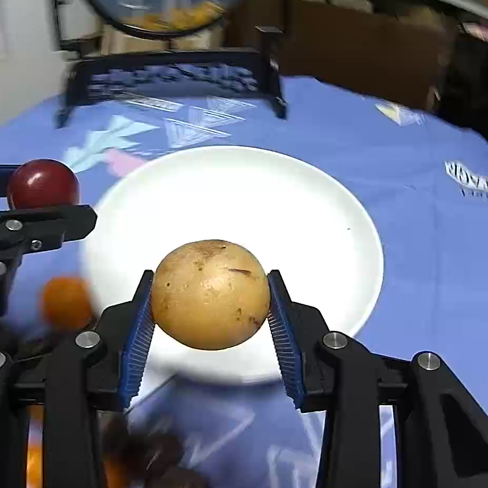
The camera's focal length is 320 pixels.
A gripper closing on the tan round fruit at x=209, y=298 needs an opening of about 4 cm.
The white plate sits 33 cm from the camera.
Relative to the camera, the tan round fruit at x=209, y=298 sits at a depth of 10 cm.
